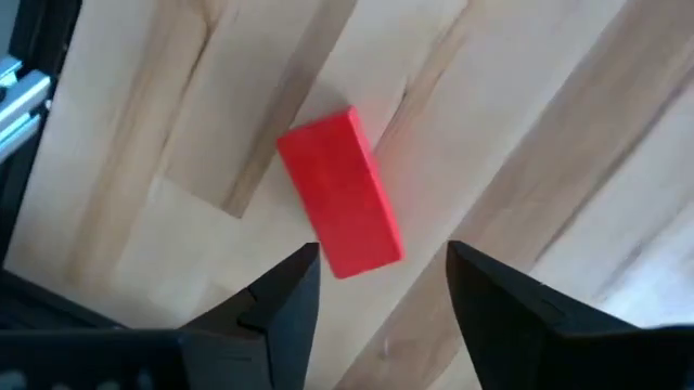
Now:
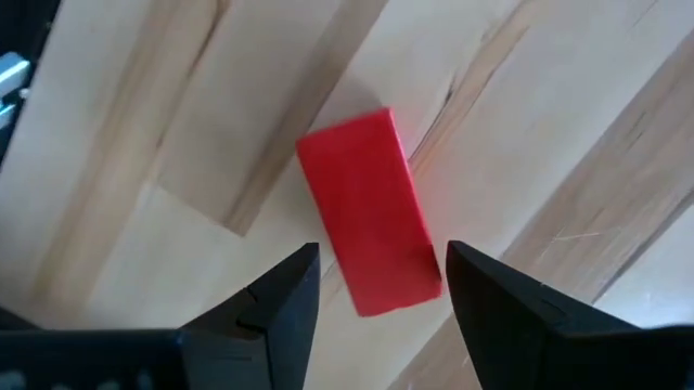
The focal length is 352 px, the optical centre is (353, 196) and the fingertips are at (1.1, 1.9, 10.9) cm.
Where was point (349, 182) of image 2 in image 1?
[323, 171]
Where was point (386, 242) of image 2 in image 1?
[355, 218]
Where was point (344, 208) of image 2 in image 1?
[319, 192]
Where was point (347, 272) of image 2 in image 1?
[325, 244]
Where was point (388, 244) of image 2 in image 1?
[357, 220]
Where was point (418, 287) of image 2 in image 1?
[383, 252]
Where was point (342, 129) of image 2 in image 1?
[316, 128]
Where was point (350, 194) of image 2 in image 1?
[324, 181]
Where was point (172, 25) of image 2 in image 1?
[171, 43]
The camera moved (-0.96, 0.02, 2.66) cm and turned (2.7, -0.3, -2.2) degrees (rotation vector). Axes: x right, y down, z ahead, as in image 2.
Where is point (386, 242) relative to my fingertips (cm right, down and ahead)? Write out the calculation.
Same point in image 1: (355, 218)
Lens distortion: small
With the camera's turn undone = (355, 218) rotated by (-2.7, 0.3, 2.2) degrees = (356, 235)
Disparity in x = 356 - 386 = -30 px
Pixels from centre = 356 - 353 = 3 px
Depth = (focal length × move right - pixels from centre × move ahead) / disparity = (352 × (-0.96) - 3 × 2.66) / (-30) = (-337.92 - 7.98) / (-30) = -345.9 / (-30) = 11.5 cm
Right of the camera = (x - centre x) × depth / focal length = (386 - 353) × 11.5 / 352 = 1.1 cm
Down from the camera = (y - centre y) × depth / focal length = (242 - 196) × 11.5 / 352 = 1.5 cm
From the fingertips = (right, down, depth) - fingertips = (1.1, 1.5, 11.5) - (1.1, 1.9, 10.9) = (0.0, -0.4, 0.6) cm
Would closing now pinch that exact spot? maybe
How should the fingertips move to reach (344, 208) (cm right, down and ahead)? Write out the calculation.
Same point in image 1: (319, 192)
Lens distortion: small
With the camera's turn undone = (319, 192) rotated by (-2.7, 0.3, 2.2) degrees = (321, 207)
Disparity in x = 321 - 344 = -23 px
Pixels from centre = 321 - 353 = -32 px
Depth = (focal length × move right - pixels from centre × move ahead) / disparity = (352 × (-0.96) - (-32) × 2.66) / (-23) = (-337.92 - (-85.12)) / (-23) = -252.8 / (-23) = 11.0 cm
Right of the camera = (x - centre x) × depth / focal length = (344 - 353) × 11.0 / 352 = -0.3 cm
Down from the camera = (y - centre y) × depth / focal length = (208 - 196) × 11.0 / 352 = 0.4 cm
From the fingertips = (right, down, depth) - fingertips = (-0.3, 0.4, 11.0) - (1.1, 1.9, 10.9) = (-1.4, -1.5, 0.1) cm
Would closing now pinch that exact spot? maybe
